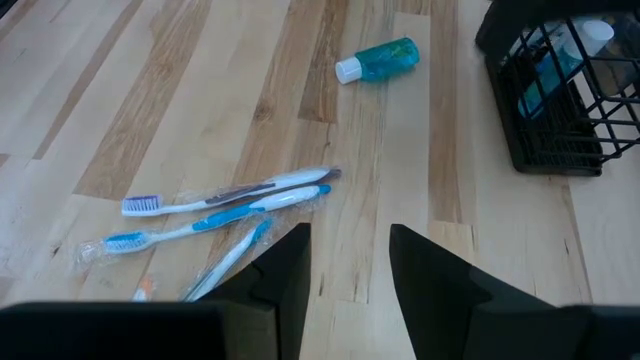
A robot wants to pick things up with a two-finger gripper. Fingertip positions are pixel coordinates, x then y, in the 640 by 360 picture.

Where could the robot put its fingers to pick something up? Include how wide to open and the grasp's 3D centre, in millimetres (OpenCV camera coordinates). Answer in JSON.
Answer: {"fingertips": [[358, 44], [399, 92]], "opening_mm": 80, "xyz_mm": [64, -124, 353]}

